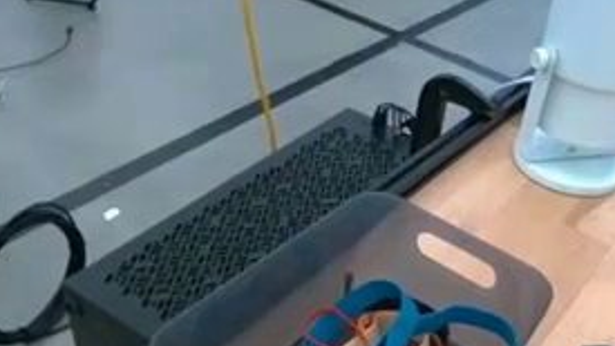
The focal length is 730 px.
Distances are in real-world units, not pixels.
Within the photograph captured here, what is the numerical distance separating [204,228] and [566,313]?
56.8cm

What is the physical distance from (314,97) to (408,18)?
32.42 inches

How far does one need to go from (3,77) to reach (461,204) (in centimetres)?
215.3

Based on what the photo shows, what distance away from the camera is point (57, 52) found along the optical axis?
2603 mm

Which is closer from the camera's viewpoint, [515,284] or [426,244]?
[515,284]

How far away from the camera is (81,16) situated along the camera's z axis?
9.345 feet

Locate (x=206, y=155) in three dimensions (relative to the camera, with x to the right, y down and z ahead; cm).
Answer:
(-28.5, -4.7, 216.5)

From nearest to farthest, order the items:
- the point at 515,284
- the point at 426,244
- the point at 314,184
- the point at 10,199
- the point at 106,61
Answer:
the point at 515,284
the point at 426,244
the point at 314,184
the point at 10,199
the point at 106,61

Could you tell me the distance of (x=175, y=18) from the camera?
291.0cm

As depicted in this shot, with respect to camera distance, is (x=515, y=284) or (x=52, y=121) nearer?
(x=515, y=284)

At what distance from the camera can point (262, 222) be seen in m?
0.98

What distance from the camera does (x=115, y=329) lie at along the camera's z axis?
0.85m

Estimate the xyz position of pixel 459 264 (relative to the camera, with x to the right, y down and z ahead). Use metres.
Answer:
(0.095, 0.057, 0.441)

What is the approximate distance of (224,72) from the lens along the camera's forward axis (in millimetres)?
2592

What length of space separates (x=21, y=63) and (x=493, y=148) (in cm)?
216.7

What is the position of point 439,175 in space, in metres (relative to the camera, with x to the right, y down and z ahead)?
(0.115, 0.002, 0.624)

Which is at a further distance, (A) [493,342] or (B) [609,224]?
(B) [609,224]

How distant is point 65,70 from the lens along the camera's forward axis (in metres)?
2.51

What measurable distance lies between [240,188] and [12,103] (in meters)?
1.51

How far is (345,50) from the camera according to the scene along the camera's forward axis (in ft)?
9.23

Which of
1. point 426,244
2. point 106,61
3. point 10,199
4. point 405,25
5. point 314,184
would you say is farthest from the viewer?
point 405,25

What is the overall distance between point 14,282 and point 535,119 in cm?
136.9

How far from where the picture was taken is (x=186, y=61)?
2.63 metres
